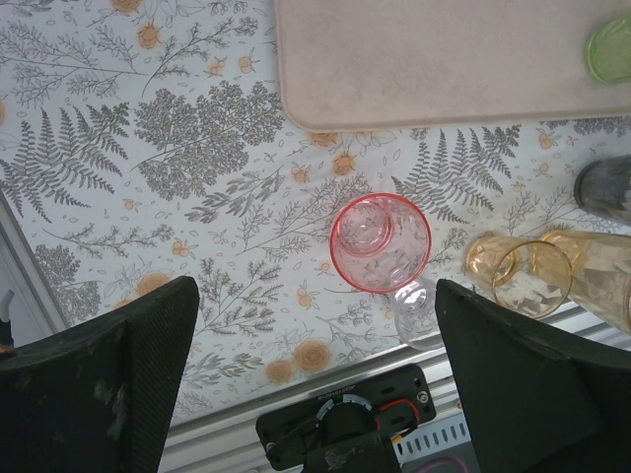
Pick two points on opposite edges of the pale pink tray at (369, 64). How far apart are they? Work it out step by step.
True span ≈ 30.2 cm
Edges: (280, 66), (585, 66)
Span in pixels = 585 − 280 = 305 px
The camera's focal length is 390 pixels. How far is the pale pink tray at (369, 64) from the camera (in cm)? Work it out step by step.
Depth = focal length × true span ÷ span in pixels = 390 × 30.2 ÷ 305 = 38.6 cm
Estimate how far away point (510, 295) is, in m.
0.40
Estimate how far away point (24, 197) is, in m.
0.39
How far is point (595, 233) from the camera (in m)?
0.35
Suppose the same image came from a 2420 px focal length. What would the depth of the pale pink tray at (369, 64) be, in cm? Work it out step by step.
Depth = focal length × true span ÷ span in pixels = 2420 × 30.2 ÷ 305 = 239.6 cm
